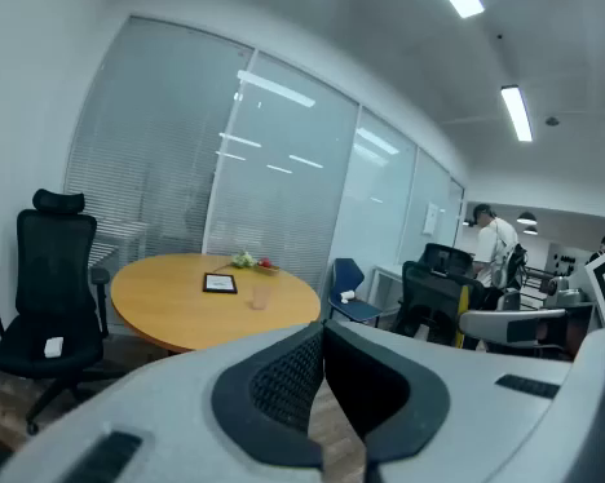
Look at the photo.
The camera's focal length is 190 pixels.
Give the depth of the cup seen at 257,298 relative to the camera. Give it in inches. 30.2 in.
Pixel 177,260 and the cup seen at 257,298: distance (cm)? 63.2 cm.
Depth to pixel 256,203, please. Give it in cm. 142.8 cm.
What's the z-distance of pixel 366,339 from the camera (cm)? 7.3 cm.
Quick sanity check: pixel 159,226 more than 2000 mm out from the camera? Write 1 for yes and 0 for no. 0
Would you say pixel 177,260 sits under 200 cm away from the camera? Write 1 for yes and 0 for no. 1
